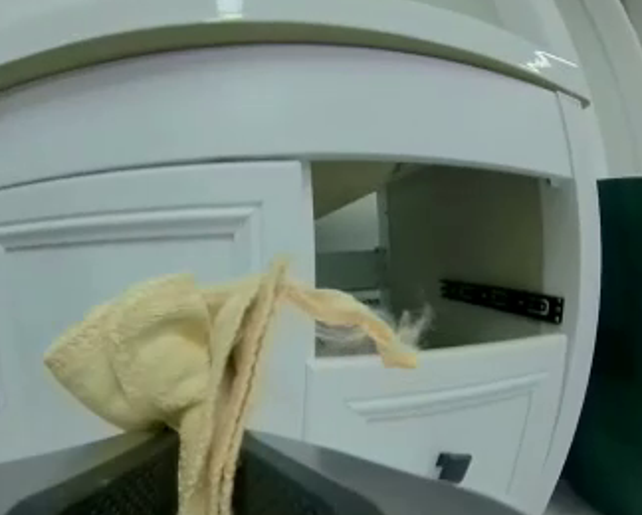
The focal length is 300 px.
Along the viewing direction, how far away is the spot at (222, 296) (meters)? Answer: Roughly 0.095 m
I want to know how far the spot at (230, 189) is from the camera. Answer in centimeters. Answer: Roughly 20.2 cm
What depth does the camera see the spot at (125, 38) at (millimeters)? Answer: Roughly 166 mm
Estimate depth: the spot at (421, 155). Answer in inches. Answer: Roughly 9.7 in
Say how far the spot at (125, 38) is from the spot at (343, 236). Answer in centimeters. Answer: Roughly 63.0 cm
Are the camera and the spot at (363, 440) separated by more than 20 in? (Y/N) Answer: N
